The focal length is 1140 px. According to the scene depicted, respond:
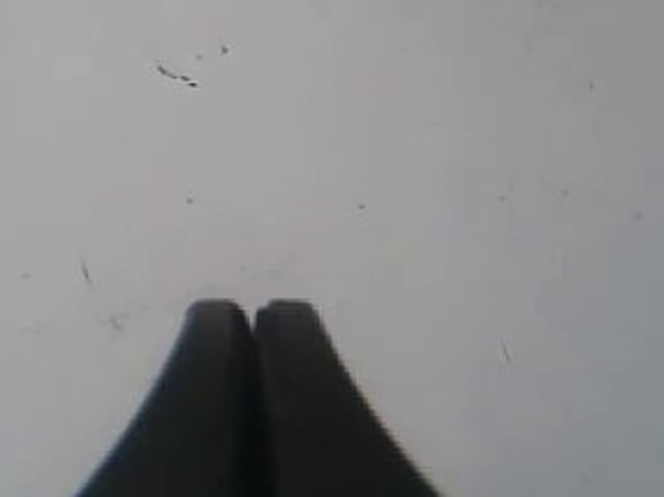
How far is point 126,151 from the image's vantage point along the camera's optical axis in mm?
302

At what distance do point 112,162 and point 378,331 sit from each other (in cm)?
8.5

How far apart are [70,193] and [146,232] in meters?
0.03

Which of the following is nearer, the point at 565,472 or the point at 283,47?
the point at 565,472

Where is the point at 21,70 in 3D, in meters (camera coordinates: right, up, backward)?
(-0.089, 0.050, -0.317)

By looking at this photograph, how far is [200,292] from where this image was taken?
0.920 feet

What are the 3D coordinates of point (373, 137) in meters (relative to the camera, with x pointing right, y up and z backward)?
(0.011, 0.029, -0.303)

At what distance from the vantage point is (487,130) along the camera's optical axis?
0.30 m

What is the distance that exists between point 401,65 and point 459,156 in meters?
0.03

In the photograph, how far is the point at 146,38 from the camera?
0.32 m

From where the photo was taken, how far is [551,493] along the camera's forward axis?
254mm

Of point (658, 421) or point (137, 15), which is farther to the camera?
point (137, 15)

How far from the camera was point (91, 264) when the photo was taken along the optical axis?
284 mm

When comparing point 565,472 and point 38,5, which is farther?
point 38,5

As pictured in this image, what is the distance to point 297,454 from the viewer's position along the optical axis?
0.295ft

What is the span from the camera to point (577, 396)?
0.27m

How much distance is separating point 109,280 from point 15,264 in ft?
0.08

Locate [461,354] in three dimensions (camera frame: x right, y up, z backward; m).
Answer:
(0.029, -0.024, -0.270)

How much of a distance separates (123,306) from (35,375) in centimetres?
2.6

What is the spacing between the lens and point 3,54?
32.0 centimetres

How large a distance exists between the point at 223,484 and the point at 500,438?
18.1cm
